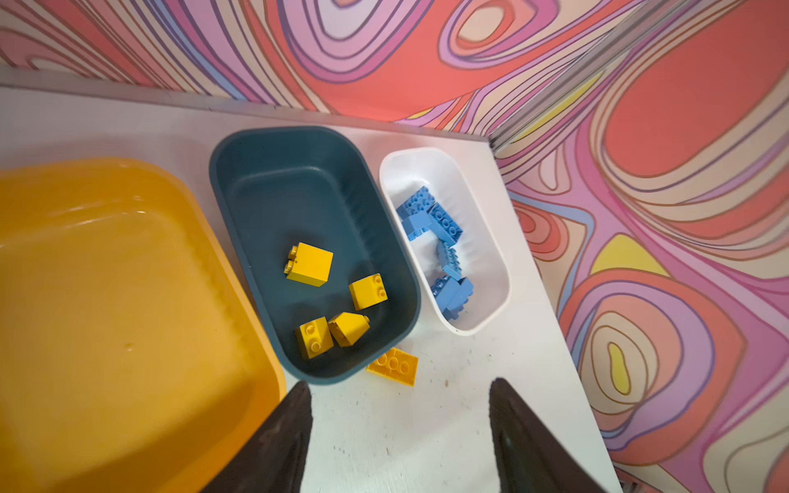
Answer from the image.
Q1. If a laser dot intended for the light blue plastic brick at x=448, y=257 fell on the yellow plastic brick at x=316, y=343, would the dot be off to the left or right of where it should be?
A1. left

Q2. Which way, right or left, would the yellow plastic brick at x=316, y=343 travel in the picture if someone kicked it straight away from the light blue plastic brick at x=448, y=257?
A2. left

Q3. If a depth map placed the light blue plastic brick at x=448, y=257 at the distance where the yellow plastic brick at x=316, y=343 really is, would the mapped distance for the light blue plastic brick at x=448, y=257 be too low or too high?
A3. too low

